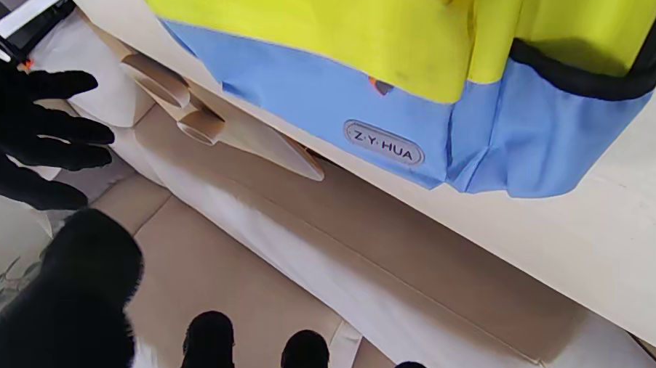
the spot at pixel (256, 241) to the spot at pixel (453, 207) dist (centimetres):
31.3
the spot at pixel (633, 276) camera depth (centimetres):
32.0
camera range to the spot at pixel (451, 339) (centimetres):
45.7
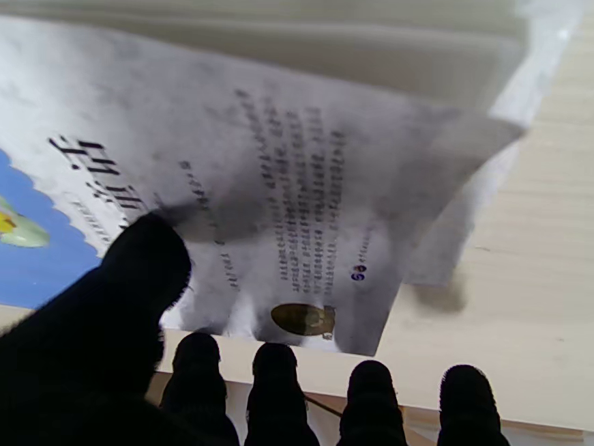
the spot at pixel (565, 434) to the top cover at pixel (296, 180) dist (centimetres):
42.4
the top cover at pixel (296, 180) camera depth (centimetres):
10.3
camera range to the spot at pixel (507, 160) (centimetres):
9.7
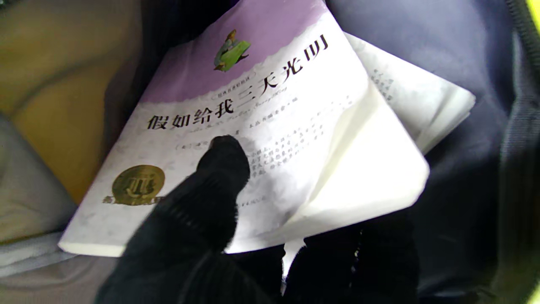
the spot at pixel (459, 202) to the spot at pixel (482, 74) dist (centimetres):
6.6
the spot at pixel (478, 106) camera depth (centimetres):
11.7
camera range to the spot at pixel (463, 42) (centimetres):
12.4
